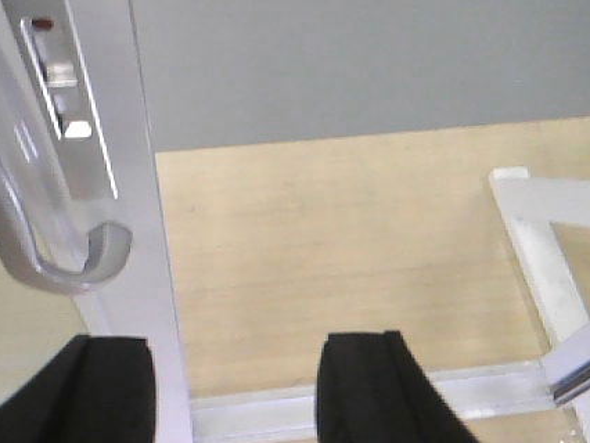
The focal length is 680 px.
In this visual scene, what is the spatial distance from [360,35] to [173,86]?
453mm

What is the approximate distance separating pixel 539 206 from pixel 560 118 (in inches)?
13.32

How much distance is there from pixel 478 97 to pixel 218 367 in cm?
81.7

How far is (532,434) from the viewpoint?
1.149 m

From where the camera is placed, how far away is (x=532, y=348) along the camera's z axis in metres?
1.227

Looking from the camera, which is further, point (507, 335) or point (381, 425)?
point (507, 335)

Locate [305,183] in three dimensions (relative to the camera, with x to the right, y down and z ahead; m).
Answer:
(0.021, -0.075, 1.364)

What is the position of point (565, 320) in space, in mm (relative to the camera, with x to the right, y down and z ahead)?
(463, 170, 1239)

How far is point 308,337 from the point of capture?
1202 millimetres

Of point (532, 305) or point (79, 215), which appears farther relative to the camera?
point (532, 305)

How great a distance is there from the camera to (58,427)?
9.3 centimetres

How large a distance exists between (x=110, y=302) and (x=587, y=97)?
1.310m

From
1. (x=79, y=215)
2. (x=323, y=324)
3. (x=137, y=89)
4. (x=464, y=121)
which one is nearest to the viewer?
(x=137, y=89)

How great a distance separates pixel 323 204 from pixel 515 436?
51.7 cm

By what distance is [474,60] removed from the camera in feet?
5.179

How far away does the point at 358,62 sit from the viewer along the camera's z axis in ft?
5.094

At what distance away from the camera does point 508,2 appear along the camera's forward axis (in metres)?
1.688

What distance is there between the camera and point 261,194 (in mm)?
1342

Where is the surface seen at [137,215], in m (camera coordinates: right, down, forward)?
(-0.098, -0.004, 0.425)

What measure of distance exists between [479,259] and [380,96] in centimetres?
42.4

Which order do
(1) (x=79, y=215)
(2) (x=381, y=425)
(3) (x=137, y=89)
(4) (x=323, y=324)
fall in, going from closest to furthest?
(2) (x=381, y=425)
(3) (x=137, y=89)
(1) (x=79, y=215)
(4) (x=323, y=324)

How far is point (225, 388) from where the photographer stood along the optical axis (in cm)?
114.9

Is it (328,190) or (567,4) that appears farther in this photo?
(567,4)
